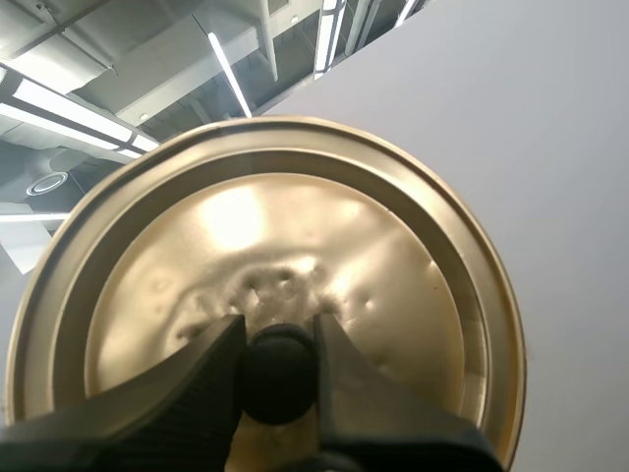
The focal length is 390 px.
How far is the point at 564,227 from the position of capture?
1.343 ft

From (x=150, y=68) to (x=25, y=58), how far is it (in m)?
0.793

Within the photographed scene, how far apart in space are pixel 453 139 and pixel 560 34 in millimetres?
161

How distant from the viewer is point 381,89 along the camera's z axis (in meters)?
0.391

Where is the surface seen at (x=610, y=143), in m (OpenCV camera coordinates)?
(0.313, -0.094, 0.408)

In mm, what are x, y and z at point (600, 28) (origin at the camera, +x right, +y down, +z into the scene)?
(298, -215, 404)

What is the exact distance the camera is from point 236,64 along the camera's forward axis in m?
3.492

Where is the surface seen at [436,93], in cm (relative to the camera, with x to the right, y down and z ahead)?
(12.2, -14.2, 39.6)

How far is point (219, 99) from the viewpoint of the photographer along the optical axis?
3.657 meters

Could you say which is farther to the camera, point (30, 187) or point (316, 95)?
point (30, 187)

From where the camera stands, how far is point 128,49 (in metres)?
2.619

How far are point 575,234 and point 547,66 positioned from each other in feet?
0.596

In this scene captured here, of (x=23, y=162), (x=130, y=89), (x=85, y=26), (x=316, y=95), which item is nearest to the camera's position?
(x=316, y=95)

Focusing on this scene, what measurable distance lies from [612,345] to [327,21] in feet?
9.637

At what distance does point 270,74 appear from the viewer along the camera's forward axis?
12.024ft

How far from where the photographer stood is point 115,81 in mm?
2822

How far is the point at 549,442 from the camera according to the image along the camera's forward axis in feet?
1.395

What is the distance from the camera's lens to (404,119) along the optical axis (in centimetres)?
39.4

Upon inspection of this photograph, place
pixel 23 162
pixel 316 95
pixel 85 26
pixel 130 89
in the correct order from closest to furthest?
pixel 316 95
pixel 85 26
pixel 23 162
pixel 130 89

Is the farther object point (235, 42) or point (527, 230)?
point (235, 42)

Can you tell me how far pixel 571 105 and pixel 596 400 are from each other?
327 mm

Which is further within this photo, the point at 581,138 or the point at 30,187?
the point at 30,187

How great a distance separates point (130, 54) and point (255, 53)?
3.875 feet
